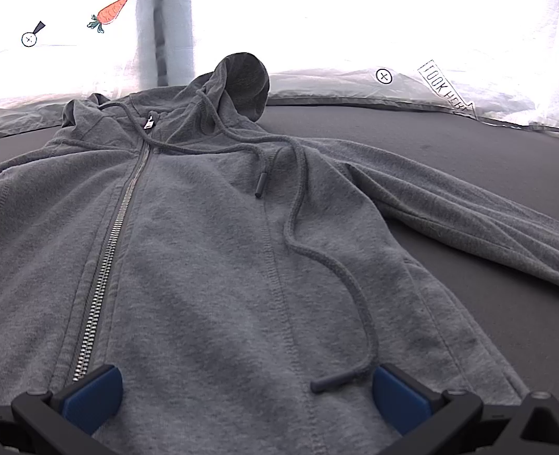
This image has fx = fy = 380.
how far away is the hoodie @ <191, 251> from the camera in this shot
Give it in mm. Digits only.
205

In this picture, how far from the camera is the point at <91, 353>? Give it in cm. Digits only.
14.7

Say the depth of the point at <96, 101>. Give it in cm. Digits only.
45.3

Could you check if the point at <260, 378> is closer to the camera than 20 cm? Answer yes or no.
yes

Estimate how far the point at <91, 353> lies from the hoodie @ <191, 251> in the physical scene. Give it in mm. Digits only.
78

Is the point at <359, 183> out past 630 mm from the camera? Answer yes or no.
no

